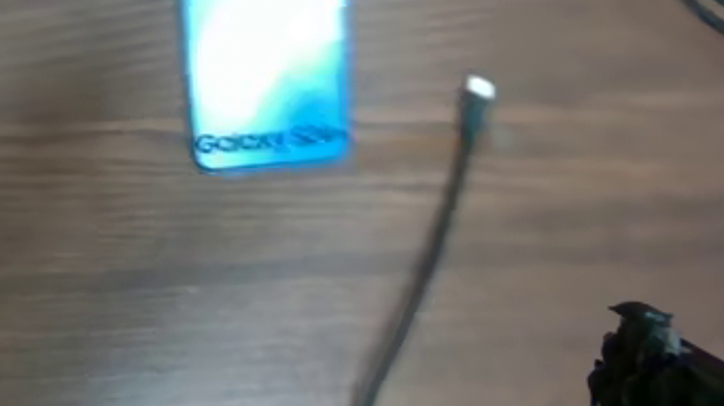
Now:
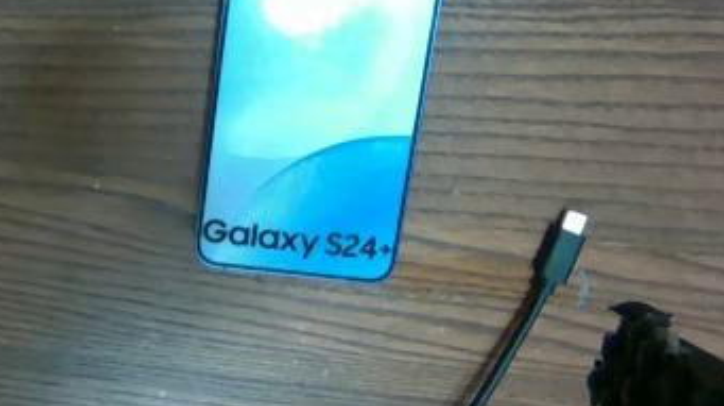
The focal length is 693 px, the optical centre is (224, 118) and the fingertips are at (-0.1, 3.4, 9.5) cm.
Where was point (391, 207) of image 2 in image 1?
[336, 98]
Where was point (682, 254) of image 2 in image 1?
[566, 97]
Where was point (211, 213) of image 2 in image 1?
[200, 130]
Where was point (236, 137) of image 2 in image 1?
[207, 68]
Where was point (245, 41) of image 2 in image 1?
out of view
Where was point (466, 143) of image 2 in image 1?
[383, 42]
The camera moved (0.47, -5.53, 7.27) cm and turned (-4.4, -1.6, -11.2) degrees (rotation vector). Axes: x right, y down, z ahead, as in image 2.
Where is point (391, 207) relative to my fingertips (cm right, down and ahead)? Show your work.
Match in image 1: (336, 98)
Lens distortion: small
Corrected for the turn = (336, 98) rotated by (4.4, 1.6, 11.2) degrees = (363, 69)
Disparity in y = 69 - 207 = -138 px
Pixels from centre = 69 - 118 = -49 px
Depth = (focal length · move down - pixels from centre · move ahead) / disparity = (693 · (-5.53) - (-49) · 7.27) / (-138) = (-3832.29 - (-356.23)) / (-138) = -3476.06 / (-138) = 25.2 cm
Right of the camera = (x - centre x) · depth / focal length = (391 - 224) · 25.2 / 693 = 6.1 cm
Down from the camera = (y - centre y) · depth / focal length = (207 - 118) · 25.2 / 693 = 3.2 cm
Offset = (right, down, depth) - fingertips = (6.1, 3.2, 25.2) - (-0.1, 3.4, 9.5) = (6.2, -0.2, 15.7) cm
Is that point where the fingertips would close? no
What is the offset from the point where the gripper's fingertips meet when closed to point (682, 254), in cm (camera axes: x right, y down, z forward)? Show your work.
Match in image 1: (566, 97)
Lens distortion: small
Corrected for the turn = (566, 97) rotated by (4.4, 1.6, 11.2) degrees = (594, 113)
Disparity in y = 113 - 254 = -141 px
Pixels from centre = 113 - 118 = -5 px
Depth = (focal length · move down - pixels from centre · move ahead) / disparity = (693 · (-5.53) - (-5) · 7.27) / (-141) = (-3832.29 - (-36.35)) / (-141) = -3795.94 / (-141) = 26.9 cm
Right of the camera ≈ 18.0 cm
Down from the camera ≈ 5.3 cm
Offset = (right, down, depth) - fingertips = (18.0, 5.3, 26.9) - (-0.1, 3.4, 9.5) = (18.1, 1.9, 17.4) cm
Is that point where the fingertips would close? no
